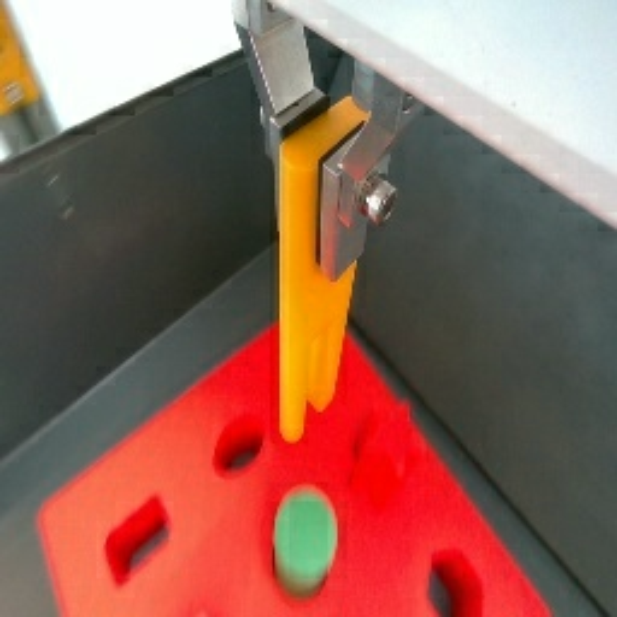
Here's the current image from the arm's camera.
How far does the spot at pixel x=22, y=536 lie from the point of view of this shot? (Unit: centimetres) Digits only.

27.2

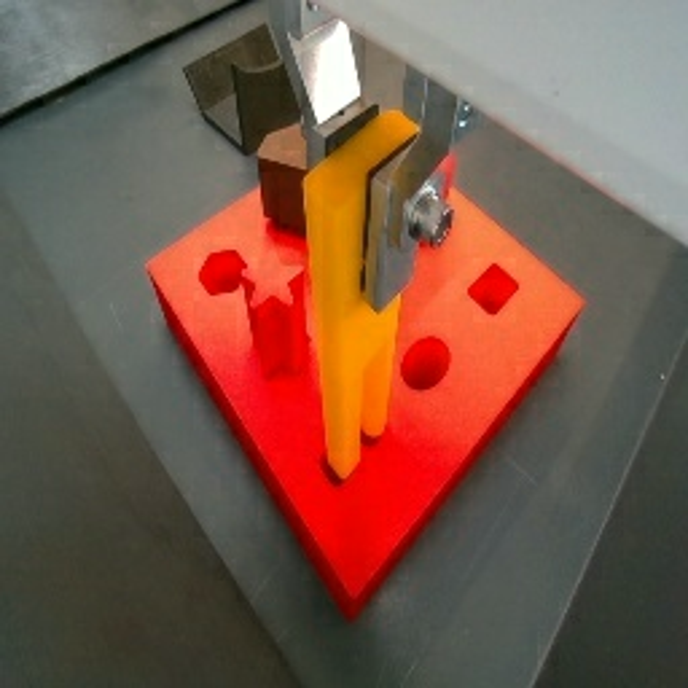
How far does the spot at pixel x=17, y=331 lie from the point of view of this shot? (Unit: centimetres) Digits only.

28.4

